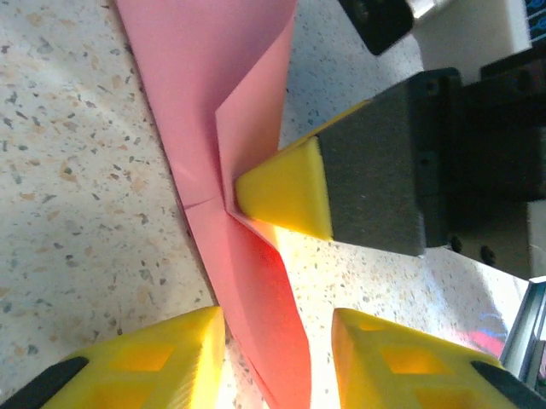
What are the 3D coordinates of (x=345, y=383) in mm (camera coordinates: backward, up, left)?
(-80, -44, -18)

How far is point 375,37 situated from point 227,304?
0.130m

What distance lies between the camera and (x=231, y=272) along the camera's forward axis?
0.125 meters

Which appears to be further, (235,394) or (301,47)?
(301,47)

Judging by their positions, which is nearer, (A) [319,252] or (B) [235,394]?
(B) [235,394]

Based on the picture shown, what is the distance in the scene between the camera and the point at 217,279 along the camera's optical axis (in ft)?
0.396

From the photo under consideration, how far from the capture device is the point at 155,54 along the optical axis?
12.4 centimetres

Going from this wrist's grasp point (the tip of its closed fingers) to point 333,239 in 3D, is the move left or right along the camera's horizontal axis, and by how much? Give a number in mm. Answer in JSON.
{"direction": "right", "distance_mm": 19}

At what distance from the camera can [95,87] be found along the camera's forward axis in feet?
0.348

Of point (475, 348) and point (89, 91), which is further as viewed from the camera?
point (475, 348)

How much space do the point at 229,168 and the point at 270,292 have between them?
52mm

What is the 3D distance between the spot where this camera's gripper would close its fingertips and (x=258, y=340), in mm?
36

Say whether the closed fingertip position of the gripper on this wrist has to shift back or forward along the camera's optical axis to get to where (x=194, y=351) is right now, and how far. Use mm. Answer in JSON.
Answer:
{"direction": "back", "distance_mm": 25}

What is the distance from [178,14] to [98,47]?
0.136 feet

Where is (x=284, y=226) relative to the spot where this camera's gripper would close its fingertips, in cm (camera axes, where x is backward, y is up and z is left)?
(-2.5, 2.6, -0.3)

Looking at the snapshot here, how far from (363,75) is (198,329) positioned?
222 mm

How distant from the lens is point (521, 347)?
1.207 ft

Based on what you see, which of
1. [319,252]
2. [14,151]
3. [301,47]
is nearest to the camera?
[14,151]

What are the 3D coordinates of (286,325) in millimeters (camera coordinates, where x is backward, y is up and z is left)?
(-130, -48, -5)

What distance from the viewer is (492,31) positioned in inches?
4.40

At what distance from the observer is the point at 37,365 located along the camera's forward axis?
3.21 inches

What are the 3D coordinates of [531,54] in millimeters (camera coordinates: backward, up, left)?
(-96, 44, -75)

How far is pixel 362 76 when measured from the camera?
23.9 cm

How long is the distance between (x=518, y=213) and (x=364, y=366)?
0.220 feet

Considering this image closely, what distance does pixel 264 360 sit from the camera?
12.4 centimetres

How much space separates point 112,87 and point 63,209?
0.145ft

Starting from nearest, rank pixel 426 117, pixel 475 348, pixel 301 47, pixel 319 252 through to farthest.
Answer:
pixel 426 117
pixel 319 252
pixel 301 47
pixel 475 348
